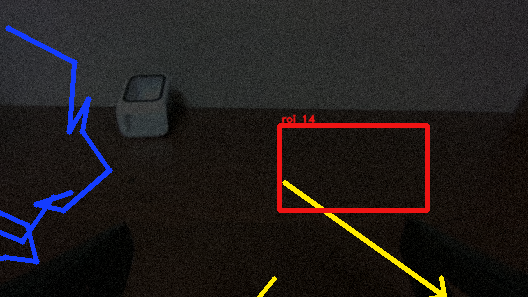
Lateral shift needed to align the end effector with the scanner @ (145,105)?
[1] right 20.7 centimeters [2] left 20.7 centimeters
2

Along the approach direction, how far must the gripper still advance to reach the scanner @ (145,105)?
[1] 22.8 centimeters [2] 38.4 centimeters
2

